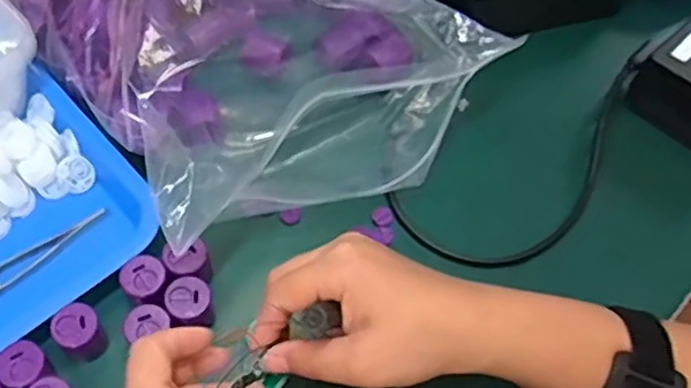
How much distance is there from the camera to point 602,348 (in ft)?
1.20

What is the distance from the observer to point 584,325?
0.37m

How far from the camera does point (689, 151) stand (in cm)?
54.6

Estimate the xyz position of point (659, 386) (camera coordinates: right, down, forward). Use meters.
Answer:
(0.145, 0.092, 0.360)

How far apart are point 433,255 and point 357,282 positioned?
155mm

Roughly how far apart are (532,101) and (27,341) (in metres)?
0.41

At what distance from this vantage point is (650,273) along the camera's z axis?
529 millimetres

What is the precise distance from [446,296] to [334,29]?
0.26m

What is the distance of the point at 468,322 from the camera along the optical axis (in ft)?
1.17

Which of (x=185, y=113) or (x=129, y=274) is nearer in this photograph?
(x=129, y=274)

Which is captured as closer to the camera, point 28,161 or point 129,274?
point 129,274

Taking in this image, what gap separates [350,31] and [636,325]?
28.6 cm

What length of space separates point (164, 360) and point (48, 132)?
227mm

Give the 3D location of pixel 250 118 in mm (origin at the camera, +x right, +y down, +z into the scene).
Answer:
(-75, -58, 550)

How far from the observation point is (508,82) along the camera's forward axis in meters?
0.58

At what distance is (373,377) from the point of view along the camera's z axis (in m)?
0.35

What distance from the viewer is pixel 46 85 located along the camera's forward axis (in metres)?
0.51

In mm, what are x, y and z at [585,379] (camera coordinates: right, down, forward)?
(114, 91, 364)

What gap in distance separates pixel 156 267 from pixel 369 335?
157mm

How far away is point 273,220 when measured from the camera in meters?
0.49
